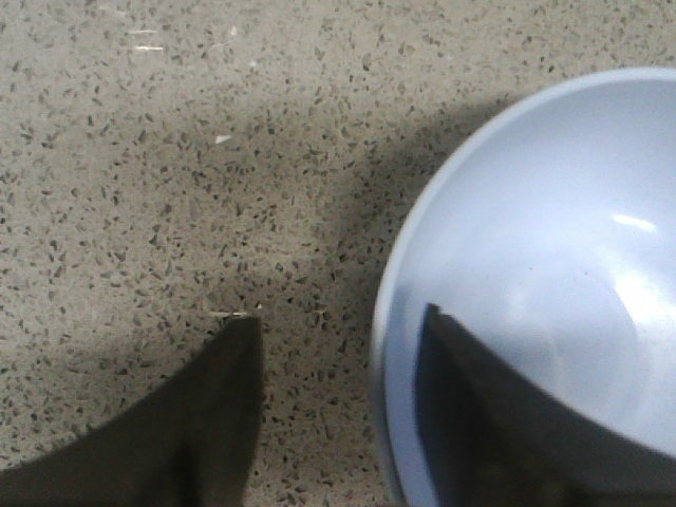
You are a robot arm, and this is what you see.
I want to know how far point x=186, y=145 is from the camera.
16.0 centimeters from the camera.
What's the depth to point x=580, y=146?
Approximately 13.6 centimeters.
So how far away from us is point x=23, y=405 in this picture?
That's 14.6 centimeters.
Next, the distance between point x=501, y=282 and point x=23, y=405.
I'd say 14.3 centimeters.
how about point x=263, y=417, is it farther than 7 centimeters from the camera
yes
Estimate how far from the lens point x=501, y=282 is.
I'd estimate 16.0 centimeters.
